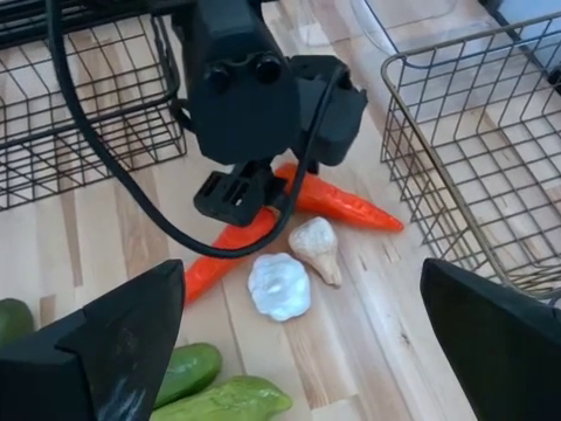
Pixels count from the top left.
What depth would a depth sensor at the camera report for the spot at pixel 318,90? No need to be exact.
0.28 meters

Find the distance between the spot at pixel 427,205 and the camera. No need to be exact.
0.41 meters

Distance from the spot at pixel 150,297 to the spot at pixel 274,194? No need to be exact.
0.23 meters

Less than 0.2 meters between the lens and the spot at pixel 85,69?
No

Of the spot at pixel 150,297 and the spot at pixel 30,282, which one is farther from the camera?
The spot at pixel 30,282

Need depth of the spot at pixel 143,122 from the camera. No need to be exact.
0.45 meters

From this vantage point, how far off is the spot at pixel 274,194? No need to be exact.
0.31 meters

